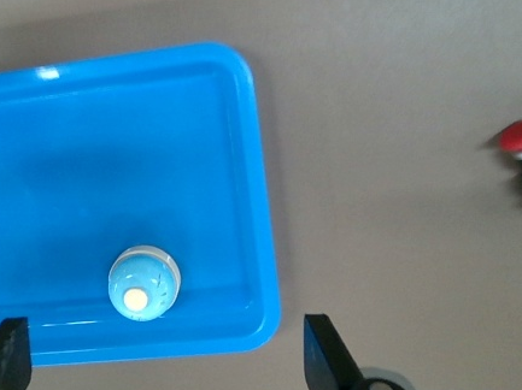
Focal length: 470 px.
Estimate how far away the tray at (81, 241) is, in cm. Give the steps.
Real size ≈ 26.3 cm
Edge pixels: (58, 65), (97, 361)
Apparent size = √((97 - 58)² + (361 - 65)²) = 299 px
Depth = focal length · real size / apparent size = 470 · 26.3 / 299 = 41.3 cm
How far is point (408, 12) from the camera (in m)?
0.371
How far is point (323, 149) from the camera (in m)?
0.394
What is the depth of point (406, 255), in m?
0.402
